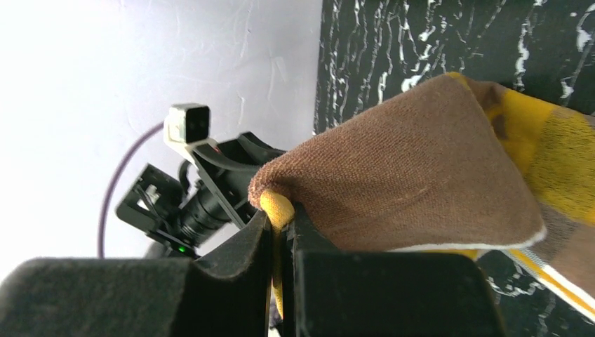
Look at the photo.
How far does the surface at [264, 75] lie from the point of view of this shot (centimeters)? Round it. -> 58 centimeters
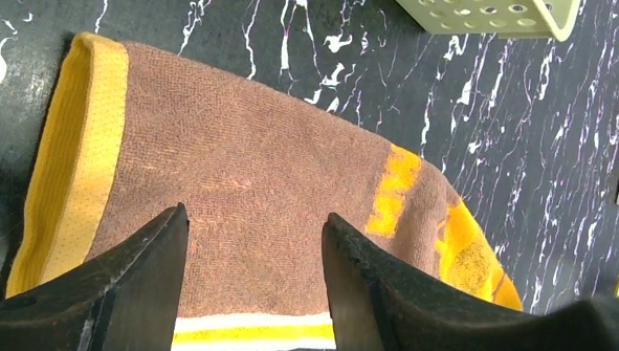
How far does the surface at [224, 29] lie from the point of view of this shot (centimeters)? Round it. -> 20 centimeters
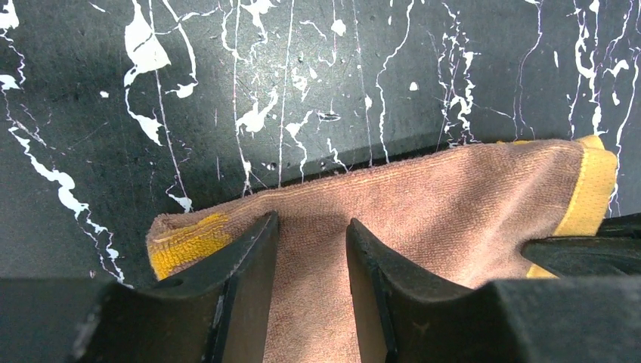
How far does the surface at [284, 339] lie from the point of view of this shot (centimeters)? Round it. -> 16 centimeters
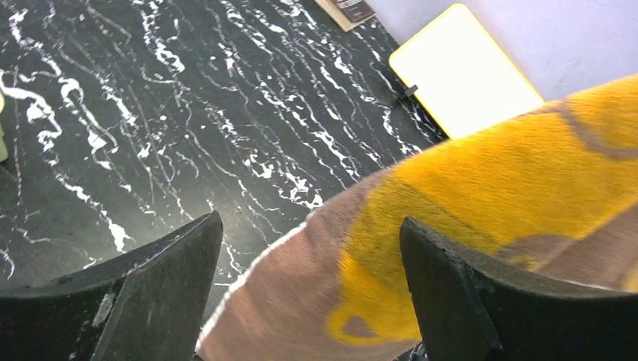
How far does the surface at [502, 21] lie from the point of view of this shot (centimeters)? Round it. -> 67 centimeters
